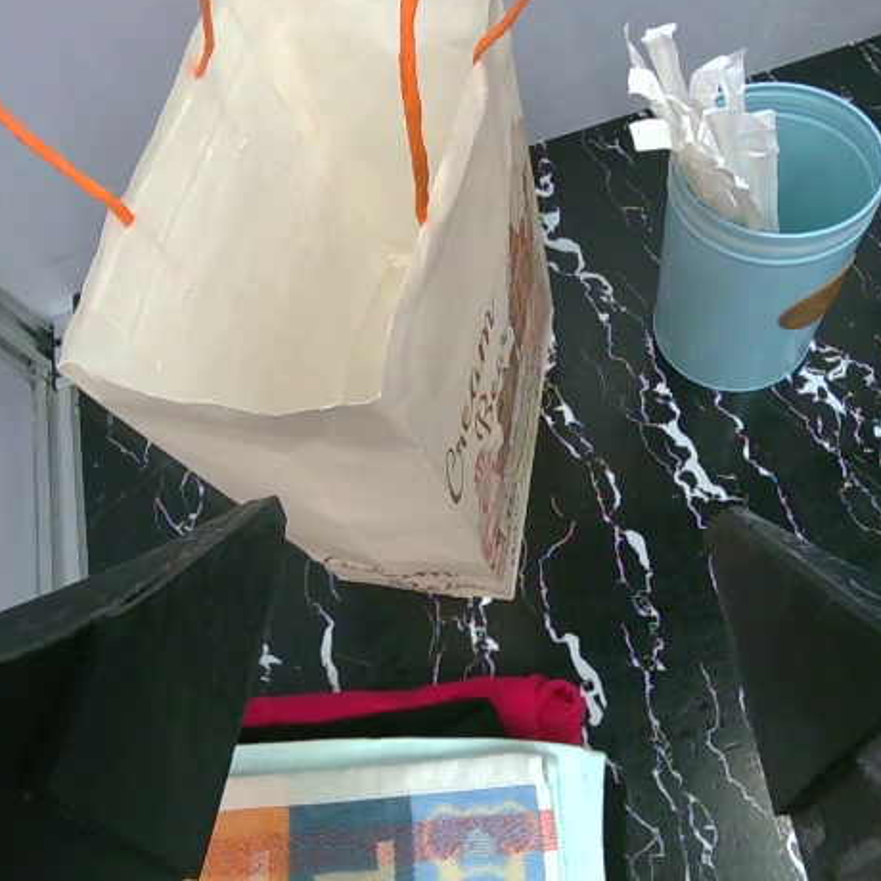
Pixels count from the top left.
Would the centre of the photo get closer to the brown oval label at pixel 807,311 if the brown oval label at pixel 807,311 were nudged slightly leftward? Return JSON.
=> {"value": "yes"}
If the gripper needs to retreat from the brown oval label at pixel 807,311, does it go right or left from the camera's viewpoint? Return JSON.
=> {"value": "left"}
